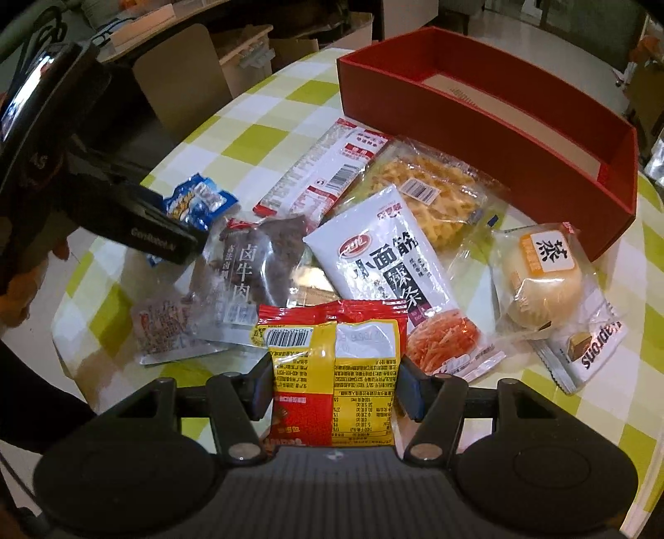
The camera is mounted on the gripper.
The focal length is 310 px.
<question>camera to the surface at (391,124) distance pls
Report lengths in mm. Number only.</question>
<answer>256</answer>
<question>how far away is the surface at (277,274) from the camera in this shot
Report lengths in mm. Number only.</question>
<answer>211</answer>
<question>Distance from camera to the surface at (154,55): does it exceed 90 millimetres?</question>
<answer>yes</answer>
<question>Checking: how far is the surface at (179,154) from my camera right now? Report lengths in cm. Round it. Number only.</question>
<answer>30</answer>
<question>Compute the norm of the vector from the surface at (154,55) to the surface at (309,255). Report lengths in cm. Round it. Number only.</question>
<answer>30</answer>
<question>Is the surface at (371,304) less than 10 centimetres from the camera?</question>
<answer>no</answer>
